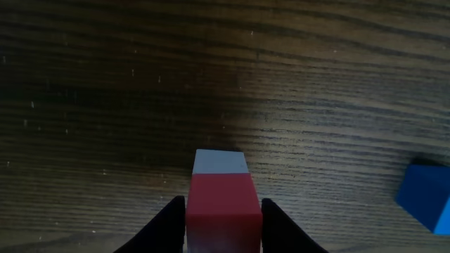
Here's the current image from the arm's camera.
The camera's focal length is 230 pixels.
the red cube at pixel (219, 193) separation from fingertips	1.2 cm.
